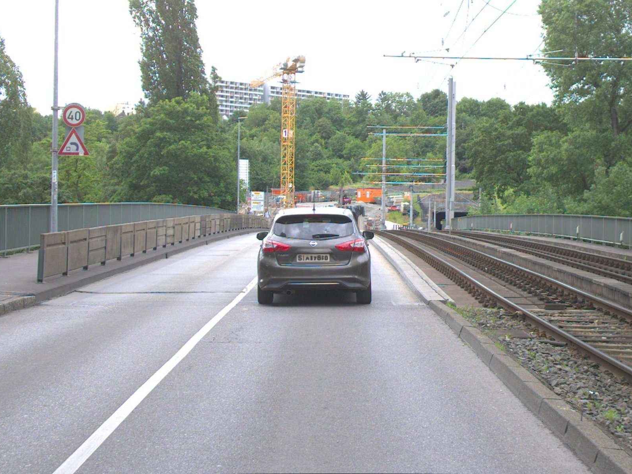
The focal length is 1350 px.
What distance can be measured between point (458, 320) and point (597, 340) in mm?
1975

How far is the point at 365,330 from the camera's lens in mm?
16689

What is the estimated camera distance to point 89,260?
85.8ft

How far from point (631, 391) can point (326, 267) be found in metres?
8.57

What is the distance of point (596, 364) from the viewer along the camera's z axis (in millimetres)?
13698

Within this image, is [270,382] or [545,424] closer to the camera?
[545,424]

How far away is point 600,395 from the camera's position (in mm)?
11155

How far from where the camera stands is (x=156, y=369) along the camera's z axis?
41.7ft

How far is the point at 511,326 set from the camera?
17.6 meters

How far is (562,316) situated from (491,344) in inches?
228

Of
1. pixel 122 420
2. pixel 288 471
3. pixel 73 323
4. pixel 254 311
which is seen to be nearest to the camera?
pixel 288 471

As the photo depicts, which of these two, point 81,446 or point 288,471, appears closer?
point 288,471

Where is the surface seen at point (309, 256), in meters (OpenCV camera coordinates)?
(-0.10, 0.28, 19.93)

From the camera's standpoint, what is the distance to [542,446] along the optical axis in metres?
8.91

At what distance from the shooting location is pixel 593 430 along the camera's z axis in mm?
8789

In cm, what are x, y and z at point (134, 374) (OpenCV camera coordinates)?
(-167, 126, 1247)

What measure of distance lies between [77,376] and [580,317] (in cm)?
959

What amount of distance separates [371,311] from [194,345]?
521 centimetres

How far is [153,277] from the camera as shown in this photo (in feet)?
89.1

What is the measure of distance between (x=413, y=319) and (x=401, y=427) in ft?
28.5

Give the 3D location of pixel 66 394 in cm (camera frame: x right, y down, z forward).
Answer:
(-205, 128, 1112)

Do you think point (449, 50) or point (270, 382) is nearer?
point (270, 382)

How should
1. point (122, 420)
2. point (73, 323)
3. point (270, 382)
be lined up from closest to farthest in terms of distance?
1. point (122, 420)
2. point (270, 382)
3. point (73, 323)
